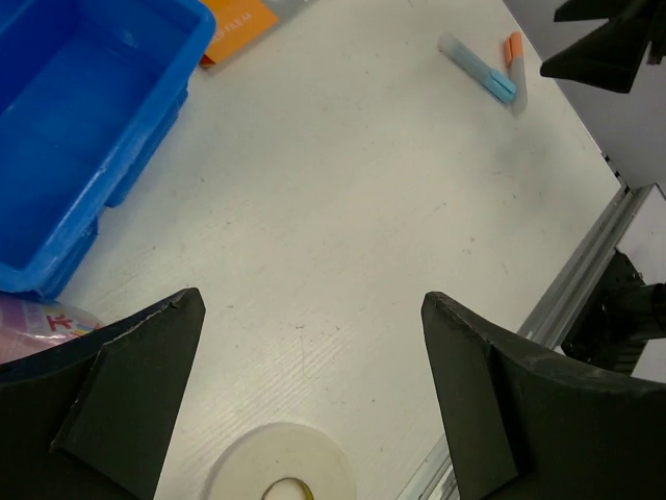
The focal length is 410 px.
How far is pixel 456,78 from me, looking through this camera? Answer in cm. 48.8 centimetres
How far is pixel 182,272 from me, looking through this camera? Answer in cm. 28.9 centimetres
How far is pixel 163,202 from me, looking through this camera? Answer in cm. 29.5 centimetres
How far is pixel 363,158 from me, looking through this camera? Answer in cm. 39.1 centimetres
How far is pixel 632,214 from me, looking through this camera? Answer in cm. 59.8 centimetres
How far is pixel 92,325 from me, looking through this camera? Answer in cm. 22.3 centimetres
